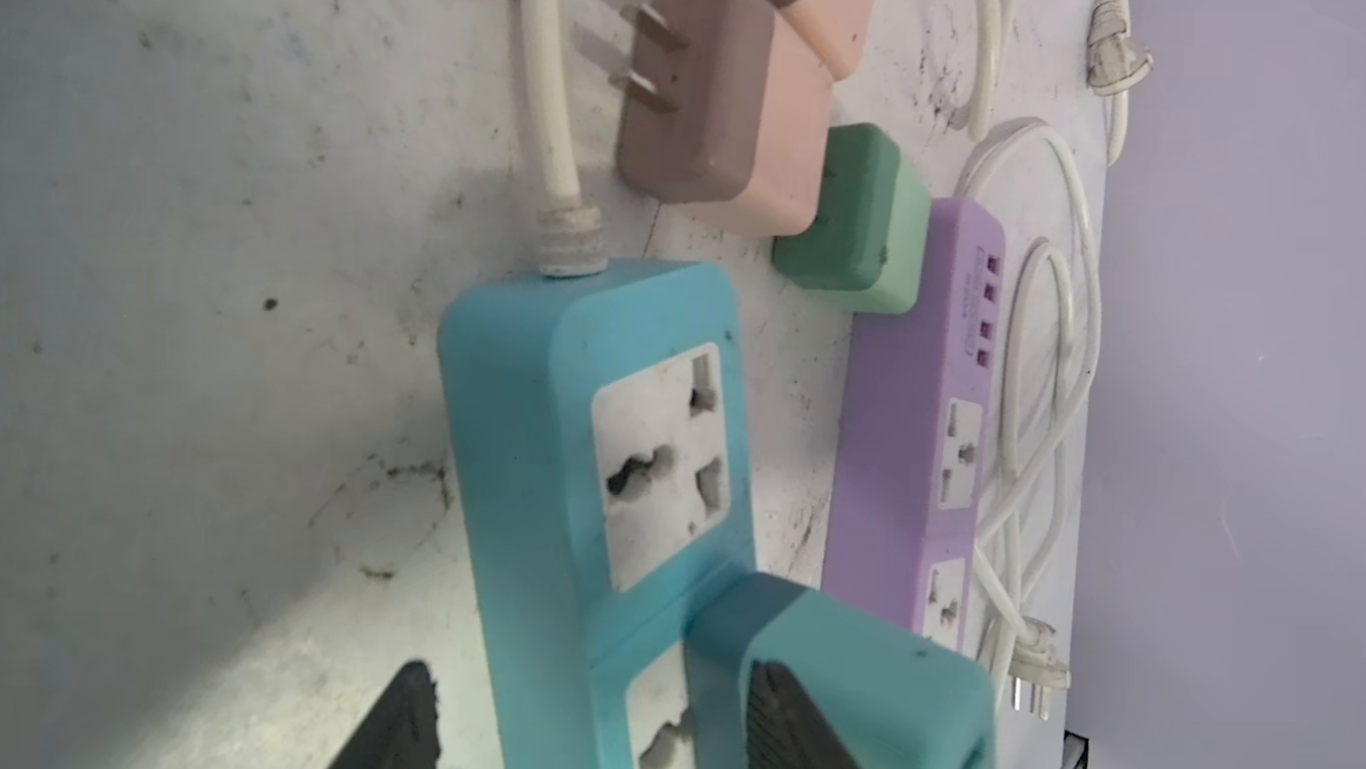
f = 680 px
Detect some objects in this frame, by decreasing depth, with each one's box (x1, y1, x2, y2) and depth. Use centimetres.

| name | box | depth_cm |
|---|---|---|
| purple power strip | [822, 199, 1004, 650] | 21.3 |
| green plug adapter | [772, 124, 932, 314] | 18.0 |

